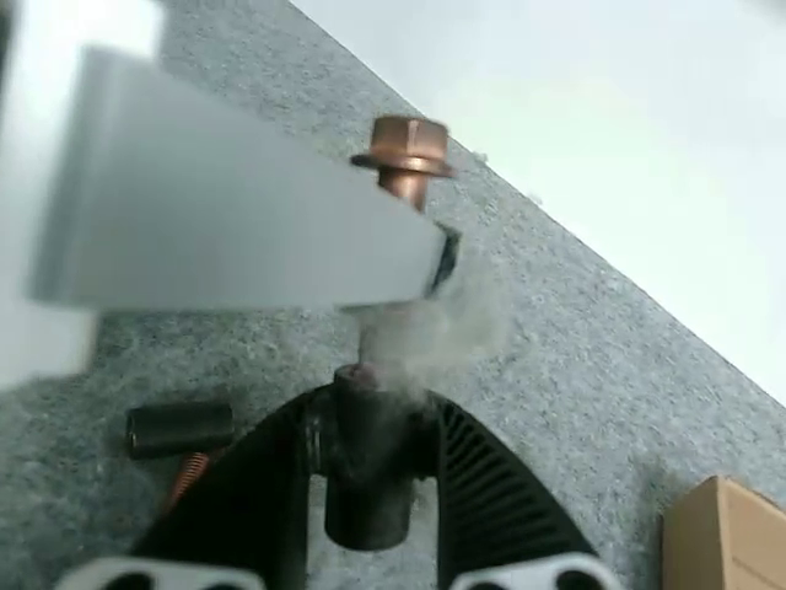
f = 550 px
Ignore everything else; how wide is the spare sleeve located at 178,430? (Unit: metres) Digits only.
0.018
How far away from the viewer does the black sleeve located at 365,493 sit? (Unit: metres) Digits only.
0.106
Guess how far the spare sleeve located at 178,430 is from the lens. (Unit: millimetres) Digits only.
195
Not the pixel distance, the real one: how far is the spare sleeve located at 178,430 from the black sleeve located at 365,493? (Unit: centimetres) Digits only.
11.5
